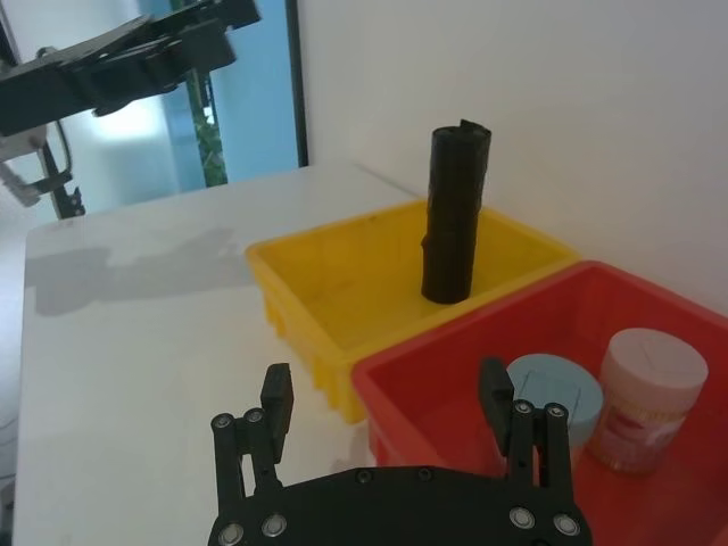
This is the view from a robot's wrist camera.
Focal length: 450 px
Depth reading at the spot at (166, 347)?
0.400 m.

What's the straight distance from the spot at (539, 19) over to the spot at (694, 385)?
0.362 m.

Which is farther from the spot the photo was taken from, the spot at (463, 51) or the spot at (597, 64)?
The spot at (463, 51).

Figure out the depth difference between the spot at (179, 149) and the closer spot at (201, 245)
1.741 m.

Camera-to-spot at (539, 19) range?
0.432 m.

How far away does the spot at (694, 385) sit from the point where this was shot?
0.237 m.

